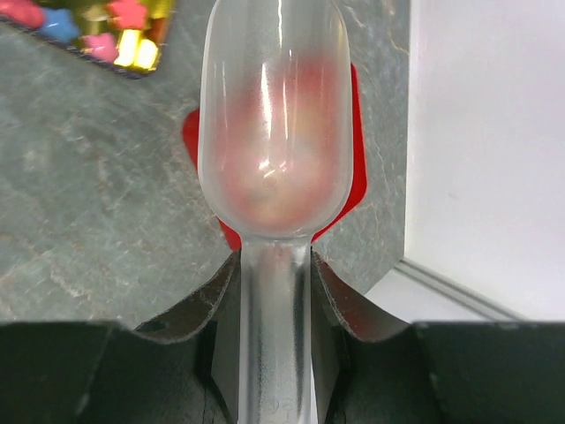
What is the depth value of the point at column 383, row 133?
53.4 cm
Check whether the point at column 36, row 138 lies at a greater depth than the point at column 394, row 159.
No
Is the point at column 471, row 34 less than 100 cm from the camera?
Yes
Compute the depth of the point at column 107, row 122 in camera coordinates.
27.4 cm
